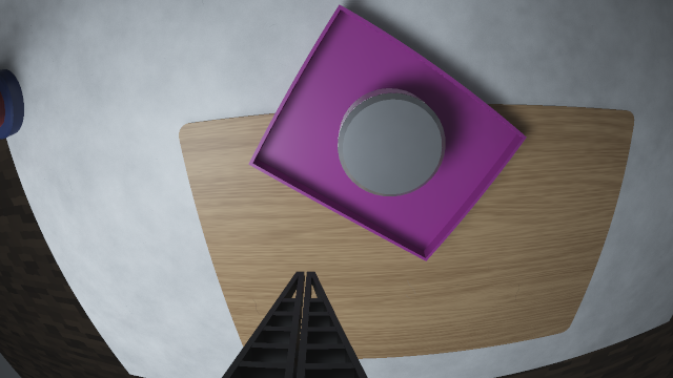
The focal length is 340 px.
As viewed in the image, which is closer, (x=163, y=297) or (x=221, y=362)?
(x=163, y=297)

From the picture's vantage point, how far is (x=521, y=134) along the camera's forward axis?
0.27 m

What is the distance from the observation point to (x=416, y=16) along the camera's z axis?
247 mm

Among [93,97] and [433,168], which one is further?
[93,97]

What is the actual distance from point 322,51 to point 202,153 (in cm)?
14.7

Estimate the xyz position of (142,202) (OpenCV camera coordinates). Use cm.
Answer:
(-21.5, 1.5, 33.3)

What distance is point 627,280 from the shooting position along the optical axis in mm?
358

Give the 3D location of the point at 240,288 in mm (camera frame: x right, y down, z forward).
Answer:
(-112, 116, 372)

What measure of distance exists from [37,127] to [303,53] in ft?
1.14

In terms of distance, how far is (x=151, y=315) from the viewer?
1.357 feet

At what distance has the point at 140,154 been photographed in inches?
12.18

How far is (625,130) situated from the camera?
0.880 feet

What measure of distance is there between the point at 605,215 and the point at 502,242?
5.67 inches

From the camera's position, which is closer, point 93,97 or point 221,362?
point 93,97

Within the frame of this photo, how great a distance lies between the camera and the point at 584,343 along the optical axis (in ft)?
1.36

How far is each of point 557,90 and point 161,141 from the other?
0.39m

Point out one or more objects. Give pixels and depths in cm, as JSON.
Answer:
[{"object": "can", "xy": [390, 142], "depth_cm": 25.2}, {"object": "tray", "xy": [321, 110], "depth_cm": 27.9}]

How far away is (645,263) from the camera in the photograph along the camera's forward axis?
34.4 cm
